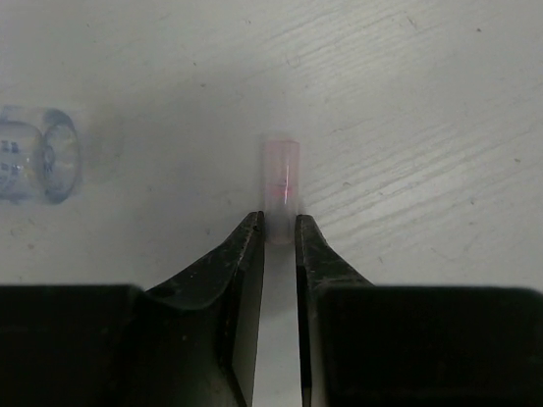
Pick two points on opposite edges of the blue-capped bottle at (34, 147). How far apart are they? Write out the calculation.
Physical span ≈ 3.3 cm
Edge pixels: (34, 108), (34, 200)
Span in the image = 200 - 108 = 92 px
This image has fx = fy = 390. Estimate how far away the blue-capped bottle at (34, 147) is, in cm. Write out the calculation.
Distance = focal length * physical span / span in the image = 390 * 3.3 / 92 = 14.0 cm
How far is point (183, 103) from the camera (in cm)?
13.9
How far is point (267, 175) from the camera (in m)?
0.147
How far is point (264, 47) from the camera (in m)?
0.138
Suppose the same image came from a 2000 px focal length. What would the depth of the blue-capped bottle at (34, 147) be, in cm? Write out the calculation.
Distance = focal length * physical span / span in the image = 2000 * 3.3 / 92 = 71.7 cm
